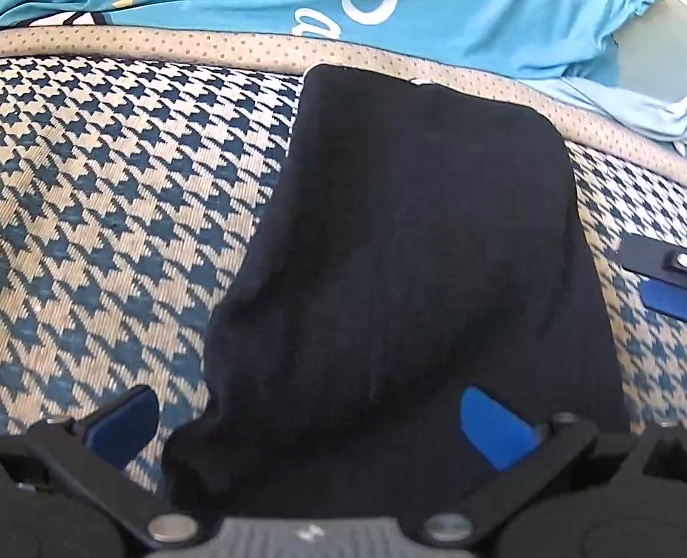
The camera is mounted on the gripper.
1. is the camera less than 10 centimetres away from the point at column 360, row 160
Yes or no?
No.
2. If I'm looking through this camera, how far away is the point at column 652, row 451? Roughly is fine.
Approximately 7 centimetres.
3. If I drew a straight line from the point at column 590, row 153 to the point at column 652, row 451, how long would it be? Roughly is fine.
Approximately 35 centimetres.
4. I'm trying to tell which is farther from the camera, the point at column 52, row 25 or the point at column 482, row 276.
The point at column 52, row 25.
